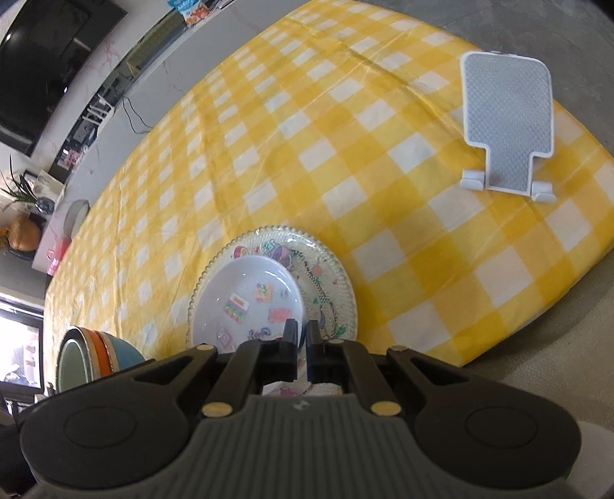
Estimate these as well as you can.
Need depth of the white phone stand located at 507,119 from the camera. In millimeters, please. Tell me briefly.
The camera sees the white phone stand located at 507,119 at a depth of 133 millimeters.
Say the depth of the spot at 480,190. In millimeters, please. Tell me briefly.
Measured from the camera, the spot at 480,190 is 166 millimeters away.
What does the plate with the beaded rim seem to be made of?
Clear glass
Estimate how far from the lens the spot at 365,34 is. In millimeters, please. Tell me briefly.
Measured from the camera, the spot at 365,34 is 273 millimeters away.
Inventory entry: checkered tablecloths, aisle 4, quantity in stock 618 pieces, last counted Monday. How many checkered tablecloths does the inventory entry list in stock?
618 pieces
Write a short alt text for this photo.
Robot gripper over plates on a checkered tablecloth
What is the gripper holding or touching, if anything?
A small white plate or saucer
